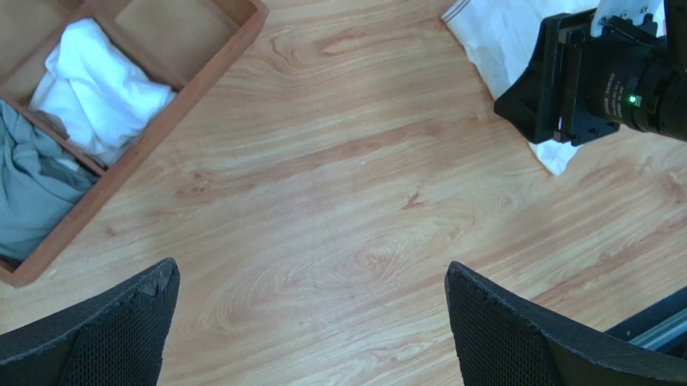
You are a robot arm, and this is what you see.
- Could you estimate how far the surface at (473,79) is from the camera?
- 47.2 centimeters
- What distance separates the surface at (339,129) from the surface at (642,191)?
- 38.0 centimeters
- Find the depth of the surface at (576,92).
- 34.7 centimeters
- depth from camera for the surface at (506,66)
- 48.5 centimeters
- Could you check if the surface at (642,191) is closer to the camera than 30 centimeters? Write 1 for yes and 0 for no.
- 0
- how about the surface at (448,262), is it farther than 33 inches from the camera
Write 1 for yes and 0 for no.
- 0
